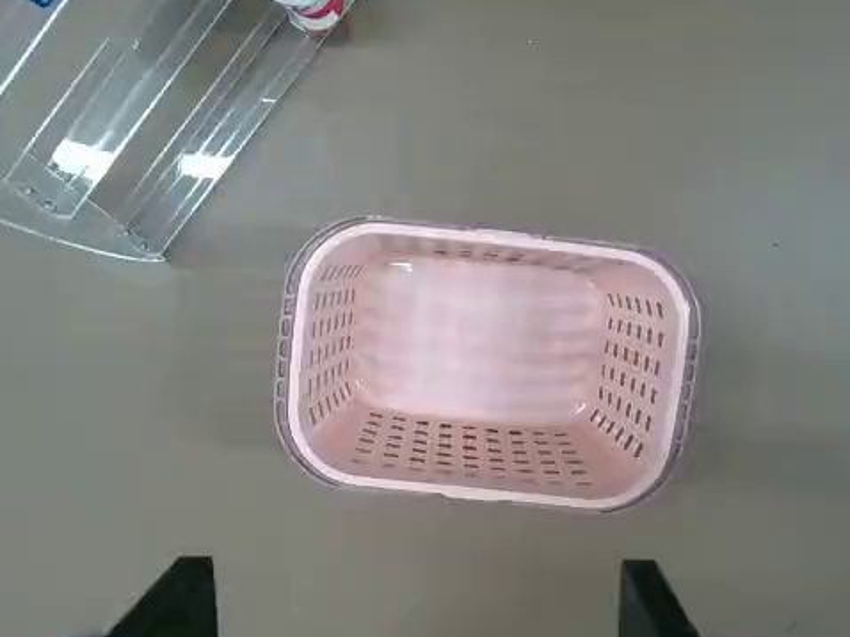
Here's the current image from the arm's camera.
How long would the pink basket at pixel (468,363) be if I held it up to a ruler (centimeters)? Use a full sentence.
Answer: The overall length of the pink basket at pixel (468,363) works out to 29.8 centimeters.
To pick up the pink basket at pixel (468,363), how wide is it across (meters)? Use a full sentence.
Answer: The width of the pink basket at pixel (468,363) is 0.198 meters.
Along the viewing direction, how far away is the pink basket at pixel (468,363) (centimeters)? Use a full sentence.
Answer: The pink basket at pixel (468,363) appears at a camera distance of 66.6 centimeters.
